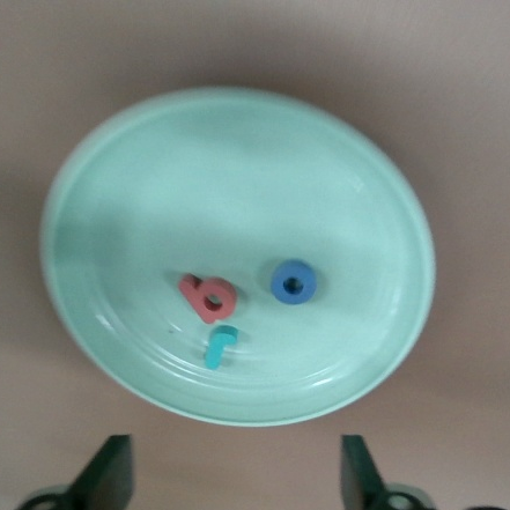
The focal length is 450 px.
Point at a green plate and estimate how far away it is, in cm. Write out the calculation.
Location: (238, 175)
Endpoints: (46, 200), (427, 315)
Span in pixels = sqrt((427 - 46)^2 + (315 - 200)^2) = 398 px
Physical span ≈ 19.8 cm
Depth = focal length * physical span / span in pixels = 450 * 19.8 / 398 = 22.4 cm
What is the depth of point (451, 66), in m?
0.195
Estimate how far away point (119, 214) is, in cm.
23.6
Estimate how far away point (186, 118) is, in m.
0.202
